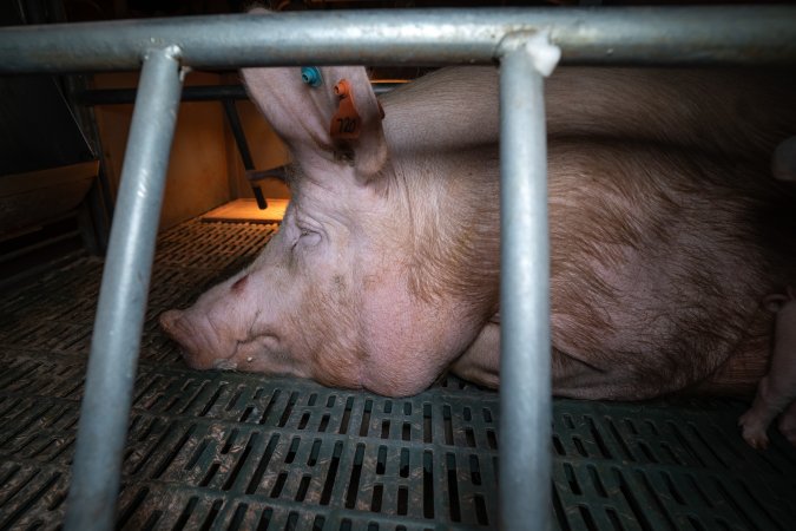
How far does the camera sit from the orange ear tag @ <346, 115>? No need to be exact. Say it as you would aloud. Sixty-one centimetres
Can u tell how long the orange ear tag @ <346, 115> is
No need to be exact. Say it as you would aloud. Seven centimetres
